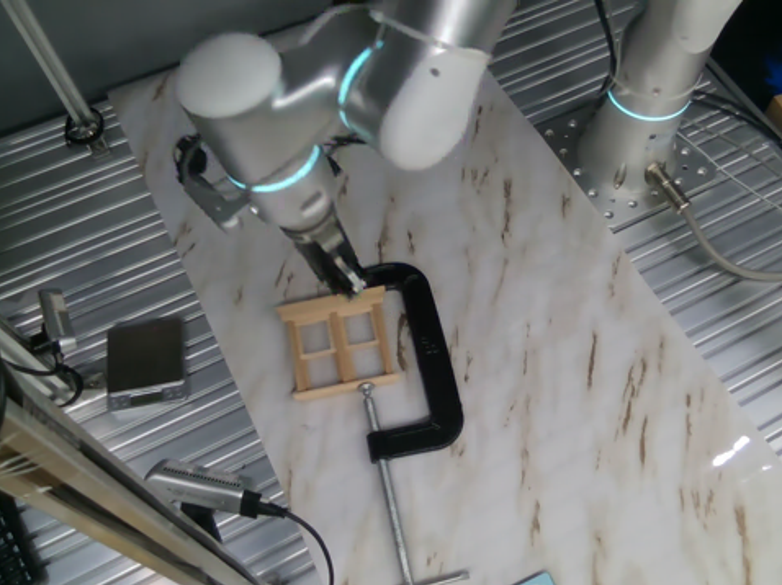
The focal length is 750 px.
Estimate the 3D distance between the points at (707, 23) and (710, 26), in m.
0.01
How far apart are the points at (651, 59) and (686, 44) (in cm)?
5.0
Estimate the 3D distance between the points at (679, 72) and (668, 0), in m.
0.12
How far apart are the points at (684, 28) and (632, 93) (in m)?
0.14
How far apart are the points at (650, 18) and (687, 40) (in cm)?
5.5
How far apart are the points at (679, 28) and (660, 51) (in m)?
0.05
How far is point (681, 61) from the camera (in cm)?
97.7
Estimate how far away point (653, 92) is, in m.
1.03
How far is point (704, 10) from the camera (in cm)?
88.8
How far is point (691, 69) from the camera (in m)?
1.00
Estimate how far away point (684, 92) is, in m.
1.04
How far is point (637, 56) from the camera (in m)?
1.00
